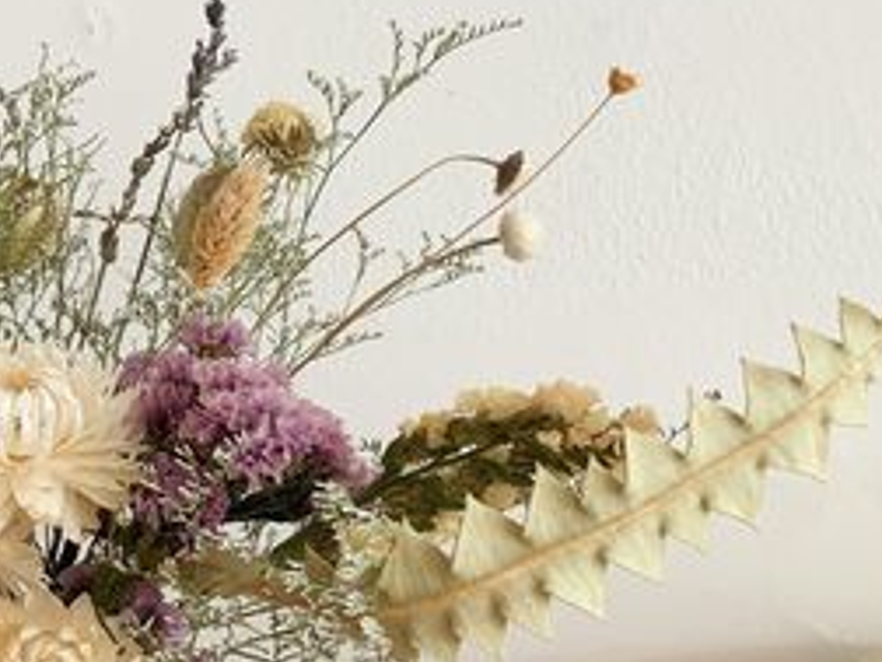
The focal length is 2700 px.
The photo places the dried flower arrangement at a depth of 0.594 m.
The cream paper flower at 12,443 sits 0.583 m from the camera.
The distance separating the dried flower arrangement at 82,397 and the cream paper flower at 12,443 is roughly 0.021 m.
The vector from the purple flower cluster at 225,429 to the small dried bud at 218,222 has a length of 0.049 m.
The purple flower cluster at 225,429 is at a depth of 0.582 m.
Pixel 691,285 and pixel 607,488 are 0.198 m apart.
